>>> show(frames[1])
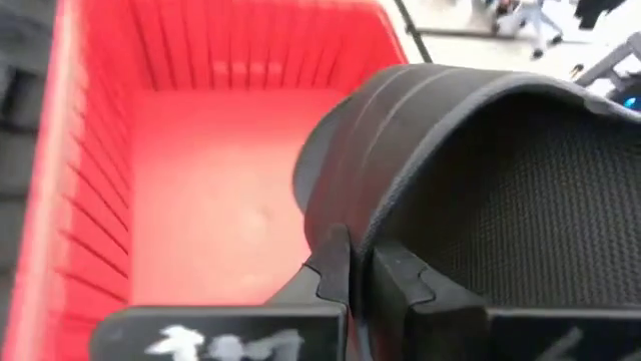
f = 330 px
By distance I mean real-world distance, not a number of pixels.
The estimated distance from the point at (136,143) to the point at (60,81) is 201mm.
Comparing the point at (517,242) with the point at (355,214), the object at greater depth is the point at (517,242).
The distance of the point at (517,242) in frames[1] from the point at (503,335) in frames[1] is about 124mm.
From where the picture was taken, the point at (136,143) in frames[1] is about 513mm away.
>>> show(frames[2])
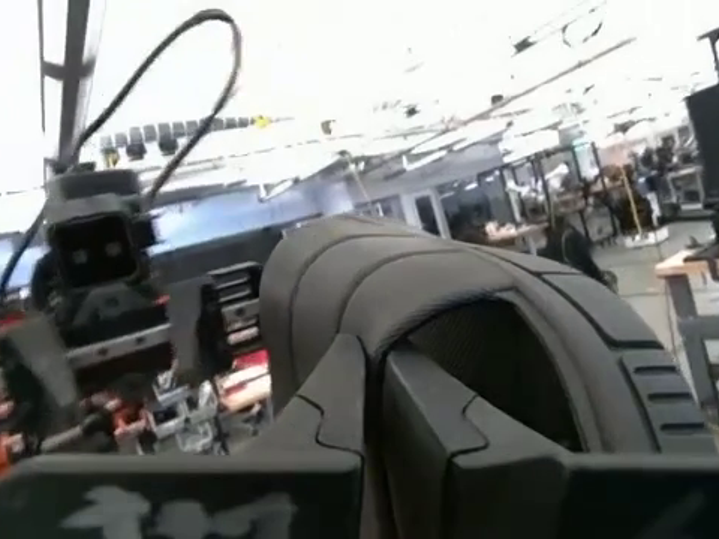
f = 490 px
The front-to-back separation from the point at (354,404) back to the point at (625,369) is 22mm.
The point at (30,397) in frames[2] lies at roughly 242mm from the camera.
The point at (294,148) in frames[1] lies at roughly 570mm from the camera.
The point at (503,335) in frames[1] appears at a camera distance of 35mm.
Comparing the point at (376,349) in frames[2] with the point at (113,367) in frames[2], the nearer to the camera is the point at (376,349) in frames[2].
